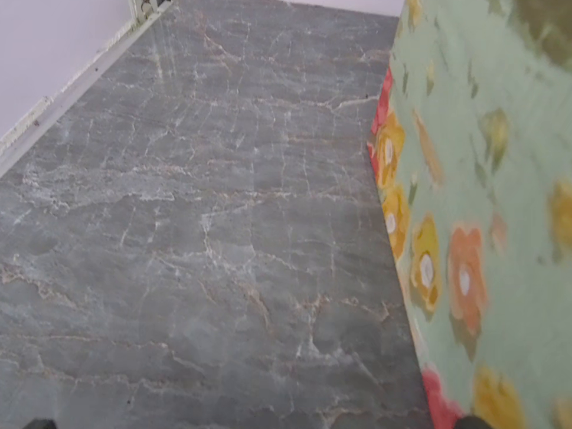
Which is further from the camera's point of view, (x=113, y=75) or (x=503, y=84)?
(x=113, y=75)

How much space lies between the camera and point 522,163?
0.354 ft

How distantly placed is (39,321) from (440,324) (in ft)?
0.576

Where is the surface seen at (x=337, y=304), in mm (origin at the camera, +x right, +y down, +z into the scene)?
(24, 40, 193)

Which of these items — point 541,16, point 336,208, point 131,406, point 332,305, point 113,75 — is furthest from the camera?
point 113,75

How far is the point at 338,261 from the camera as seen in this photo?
0.686ft

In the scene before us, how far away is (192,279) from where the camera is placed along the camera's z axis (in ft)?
0.645

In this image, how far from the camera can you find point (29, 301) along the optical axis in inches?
7.17

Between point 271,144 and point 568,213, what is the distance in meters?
0.190

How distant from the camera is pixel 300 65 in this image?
1.065ft

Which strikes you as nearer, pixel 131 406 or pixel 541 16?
pixel 541 16

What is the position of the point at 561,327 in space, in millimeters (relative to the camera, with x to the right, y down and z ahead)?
(59, 23, 93)

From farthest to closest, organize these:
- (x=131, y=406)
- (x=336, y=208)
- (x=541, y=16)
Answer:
1. (x=336, y=208)
2. (x=131, y=406)
3. (x=541, y=16)

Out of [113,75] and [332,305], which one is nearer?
[332,305]

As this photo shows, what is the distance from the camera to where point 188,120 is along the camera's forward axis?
0.275 m

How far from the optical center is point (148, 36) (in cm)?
34.4

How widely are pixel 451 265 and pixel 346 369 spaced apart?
62mm

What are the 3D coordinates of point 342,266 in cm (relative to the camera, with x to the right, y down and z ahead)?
(2.8, 2.5, 20.7)

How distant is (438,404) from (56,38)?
1.261 feet

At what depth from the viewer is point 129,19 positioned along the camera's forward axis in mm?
424

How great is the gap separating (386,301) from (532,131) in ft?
0.360

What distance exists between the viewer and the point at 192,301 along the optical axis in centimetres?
18.9

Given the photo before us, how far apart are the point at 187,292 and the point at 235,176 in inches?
3.08
